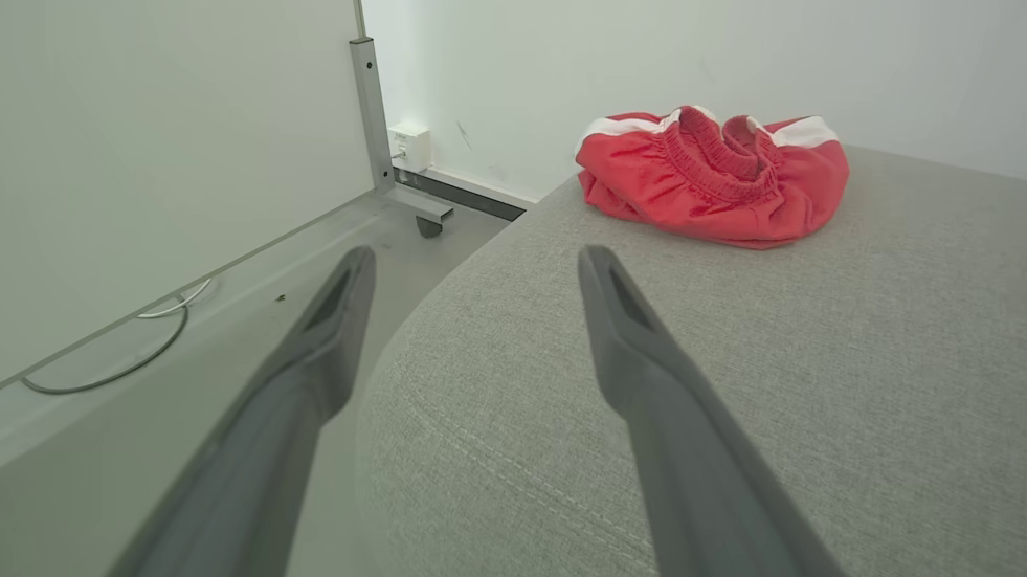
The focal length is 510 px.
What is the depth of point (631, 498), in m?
0.239
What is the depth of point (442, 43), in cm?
96.3
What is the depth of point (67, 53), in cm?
58.4
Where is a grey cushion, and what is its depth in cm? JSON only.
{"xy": [910, 345], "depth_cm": 26.2}
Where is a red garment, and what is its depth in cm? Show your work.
Location: (737, 182)
Edges: (582, 166), (843, 187)
Span in pixels = √((843 - 582)² + (187 - 166)²) = 262 px
Real span ≈ 18.5 cm
Depth = focal length × real span / span in pixels = 510 × 18.5 / 262 = 36.0 cm
